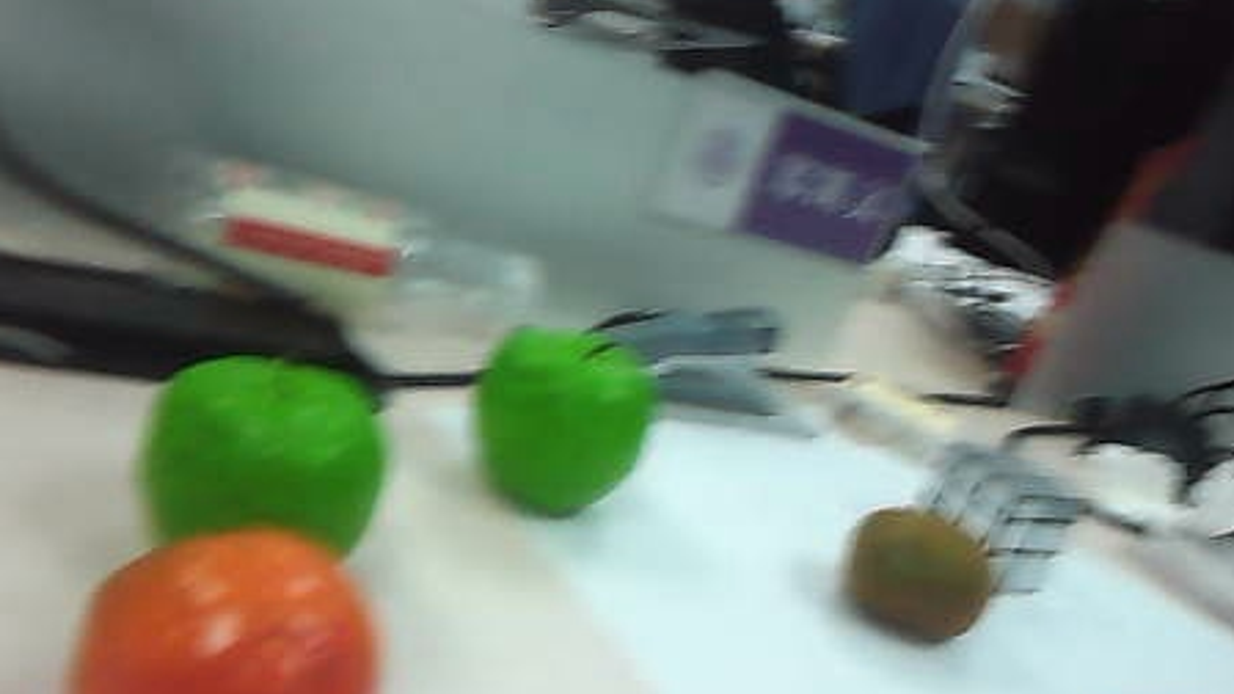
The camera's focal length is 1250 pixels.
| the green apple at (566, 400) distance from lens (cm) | 52.5 |
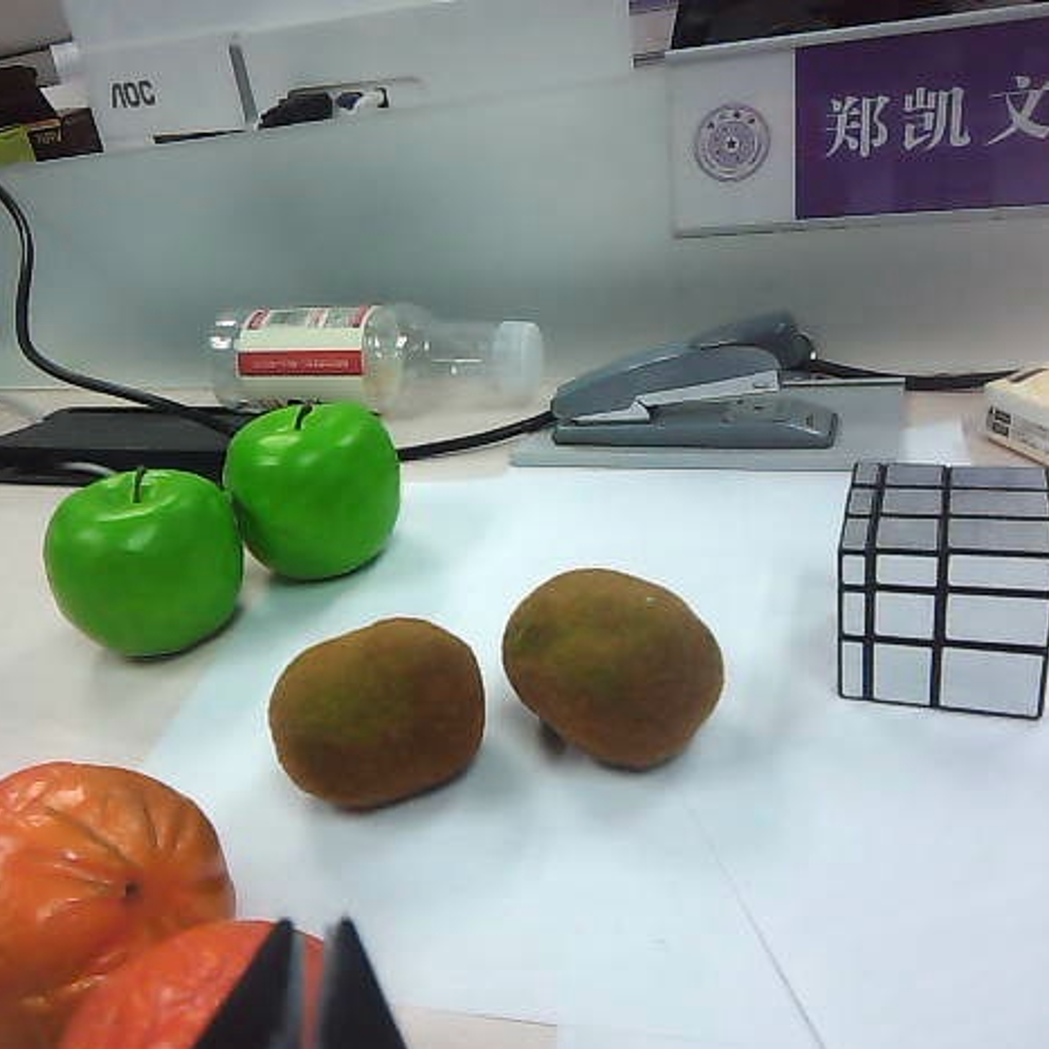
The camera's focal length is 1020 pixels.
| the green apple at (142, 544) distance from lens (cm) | 40.1 |
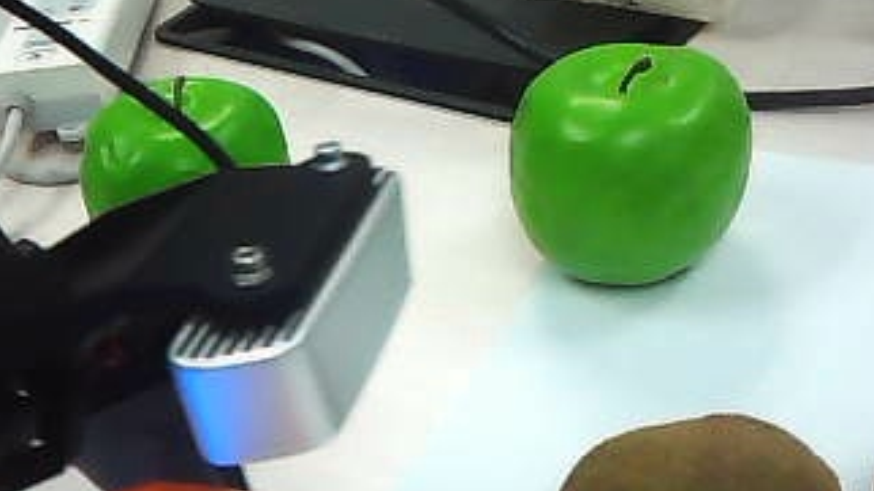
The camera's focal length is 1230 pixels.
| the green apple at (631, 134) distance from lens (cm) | 39.0 |
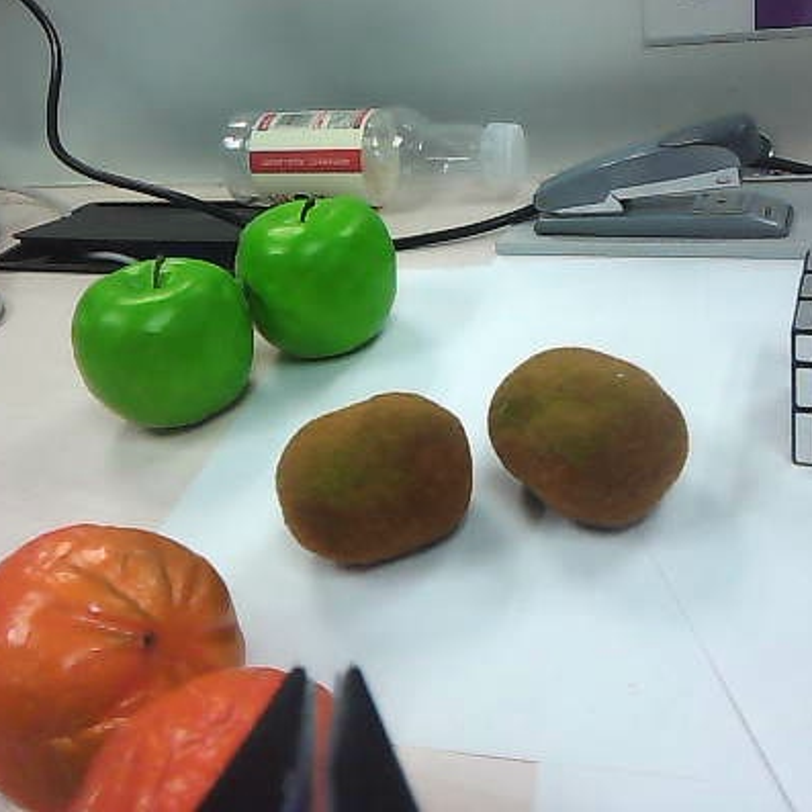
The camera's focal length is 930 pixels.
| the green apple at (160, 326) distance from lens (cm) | 40.2 |
